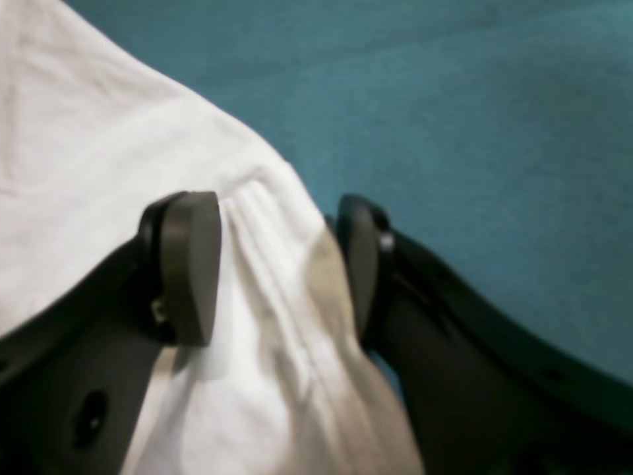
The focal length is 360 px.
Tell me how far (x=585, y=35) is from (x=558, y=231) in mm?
71

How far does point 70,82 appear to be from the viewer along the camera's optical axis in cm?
13.1

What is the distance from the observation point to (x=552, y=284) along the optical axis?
113 mm

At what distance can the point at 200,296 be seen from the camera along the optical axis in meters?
0.086

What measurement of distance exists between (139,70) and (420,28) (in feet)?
0.347

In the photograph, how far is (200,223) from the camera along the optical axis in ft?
0.282

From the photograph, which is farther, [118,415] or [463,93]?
[463,93]

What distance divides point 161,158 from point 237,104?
0.034m

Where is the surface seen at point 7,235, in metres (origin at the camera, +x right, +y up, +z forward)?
(-0.112, 0.001, 0.119)

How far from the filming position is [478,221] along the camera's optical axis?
0.118m

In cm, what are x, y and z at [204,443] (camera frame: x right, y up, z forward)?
(-3.0, -5.4, 9.2)

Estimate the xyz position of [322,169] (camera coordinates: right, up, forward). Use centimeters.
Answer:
(0.2, 2.3, 12.2)

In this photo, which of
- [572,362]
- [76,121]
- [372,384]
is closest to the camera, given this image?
[572,362]

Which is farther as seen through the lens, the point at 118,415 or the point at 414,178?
the point at 414,178

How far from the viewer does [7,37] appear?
0.449ft

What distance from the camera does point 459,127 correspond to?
0.125 m

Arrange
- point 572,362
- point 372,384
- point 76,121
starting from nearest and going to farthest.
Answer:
point 572,362 < point 372,384 < point 76,121

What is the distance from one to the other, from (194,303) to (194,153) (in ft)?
0.209

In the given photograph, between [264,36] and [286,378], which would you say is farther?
[264,36]

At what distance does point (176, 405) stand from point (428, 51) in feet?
0.461

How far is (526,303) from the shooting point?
0.112 metres

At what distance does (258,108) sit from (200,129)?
0.022 meters

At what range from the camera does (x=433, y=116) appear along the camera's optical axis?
12.6cm
